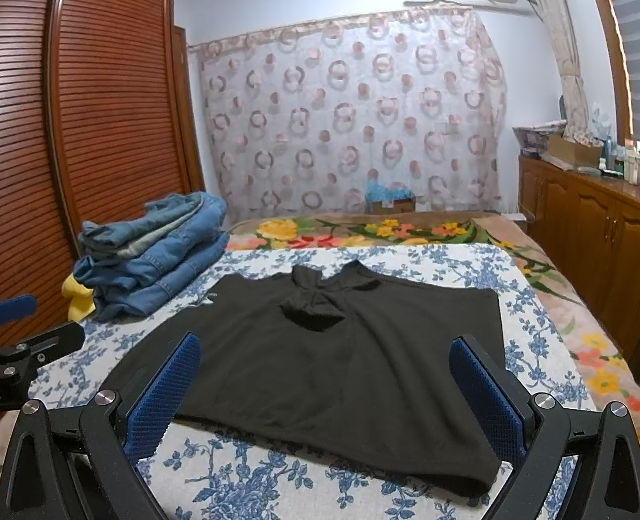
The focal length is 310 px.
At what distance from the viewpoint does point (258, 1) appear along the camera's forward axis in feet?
5.651

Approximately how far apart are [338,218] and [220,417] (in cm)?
141.3

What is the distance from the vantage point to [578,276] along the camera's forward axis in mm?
1192

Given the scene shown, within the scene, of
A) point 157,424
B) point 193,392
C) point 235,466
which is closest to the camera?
point 157,424

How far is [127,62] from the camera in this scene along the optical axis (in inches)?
34.90

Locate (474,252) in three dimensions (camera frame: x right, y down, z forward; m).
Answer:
(0.255, -0.011, 0.460)

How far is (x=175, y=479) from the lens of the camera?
0.175m

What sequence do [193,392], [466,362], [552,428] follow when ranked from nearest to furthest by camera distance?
[552,428] → [466,362] → [193,392]

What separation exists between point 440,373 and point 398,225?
1.246 meters

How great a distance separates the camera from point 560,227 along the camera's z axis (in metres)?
1.368

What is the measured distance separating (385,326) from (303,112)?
6.831 feet

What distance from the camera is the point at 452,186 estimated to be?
6.629 ft

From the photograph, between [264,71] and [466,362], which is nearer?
[466,362]

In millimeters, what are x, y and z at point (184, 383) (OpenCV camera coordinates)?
(-48, 45, 96)

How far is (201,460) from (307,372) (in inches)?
5.04

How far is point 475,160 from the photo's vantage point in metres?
1.894

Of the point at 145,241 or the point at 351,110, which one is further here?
the point at 351,110

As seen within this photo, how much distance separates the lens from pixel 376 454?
184 millimetres

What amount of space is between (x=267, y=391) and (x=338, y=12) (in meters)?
2.375

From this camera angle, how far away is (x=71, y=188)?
0.745 metres

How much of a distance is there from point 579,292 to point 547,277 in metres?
0.741

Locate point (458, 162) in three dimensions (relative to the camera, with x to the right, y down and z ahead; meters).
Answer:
(0.982, -0.690, 1.942)

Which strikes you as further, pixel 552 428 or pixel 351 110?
pixel 351 110
